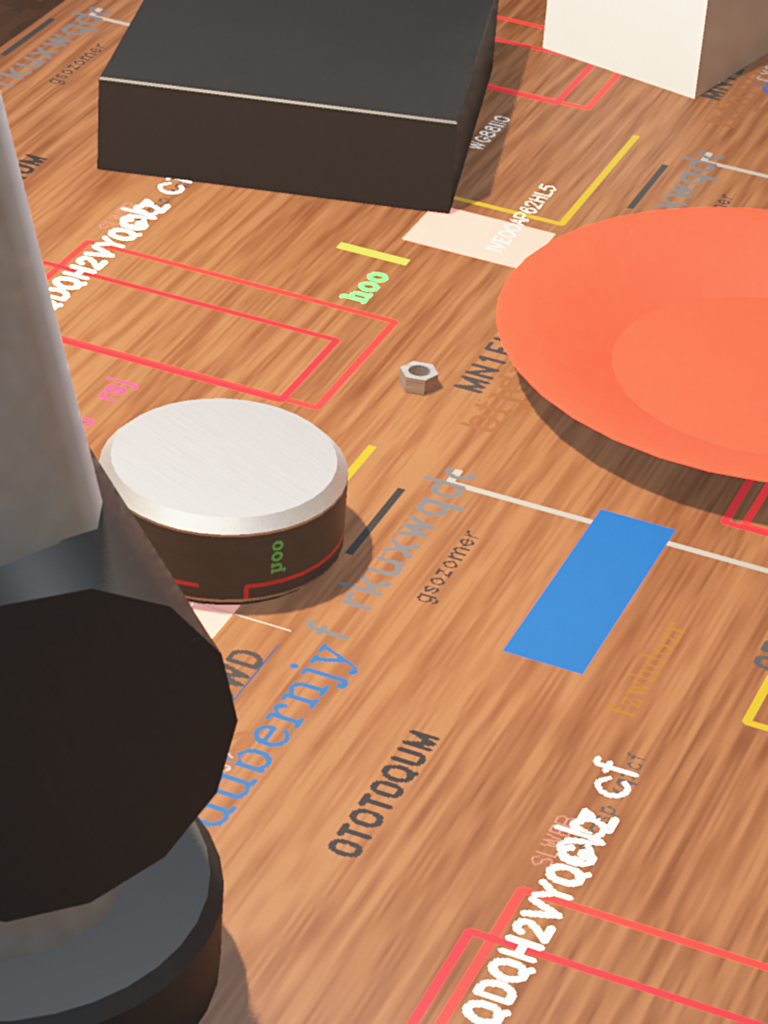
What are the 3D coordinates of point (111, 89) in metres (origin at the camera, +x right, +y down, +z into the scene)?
(-0.114, -0.176, 1.258)

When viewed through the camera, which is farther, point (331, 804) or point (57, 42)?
point (57, 42)

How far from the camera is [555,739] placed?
3.151ft

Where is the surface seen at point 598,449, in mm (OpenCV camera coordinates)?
(79, -23, 1113)

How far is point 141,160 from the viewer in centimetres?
127.3

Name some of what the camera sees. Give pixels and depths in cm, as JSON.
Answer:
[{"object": "can", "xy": [232, 496], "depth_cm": 100.4}]

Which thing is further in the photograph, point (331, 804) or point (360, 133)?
point (360, 133)

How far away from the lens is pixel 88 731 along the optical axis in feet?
2.465

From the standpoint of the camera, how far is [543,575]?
3.411 ft

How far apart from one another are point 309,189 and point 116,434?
266mm

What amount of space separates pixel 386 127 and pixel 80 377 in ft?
0.644

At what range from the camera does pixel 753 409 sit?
44.77 inches

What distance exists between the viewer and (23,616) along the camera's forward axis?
724 mm

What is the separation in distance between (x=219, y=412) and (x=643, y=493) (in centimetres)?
15.9

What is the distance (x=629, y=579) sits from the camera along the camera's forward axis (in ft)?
3.415

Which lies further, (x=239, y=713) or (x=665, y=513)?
(x=665, y=513)

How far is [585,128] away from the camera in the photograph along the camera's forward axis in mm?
1346

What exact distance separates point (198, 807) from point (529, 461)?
0.352 m
